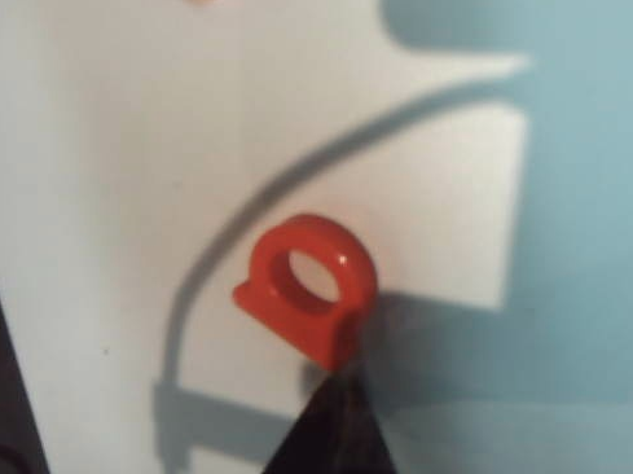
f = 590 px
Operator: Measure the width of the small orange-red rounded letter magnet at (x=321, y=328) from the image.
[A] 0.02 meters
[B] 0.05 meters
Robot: A
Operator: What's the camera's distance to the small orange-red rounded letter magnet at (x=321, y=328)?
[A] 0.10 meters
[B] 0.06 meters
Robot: A
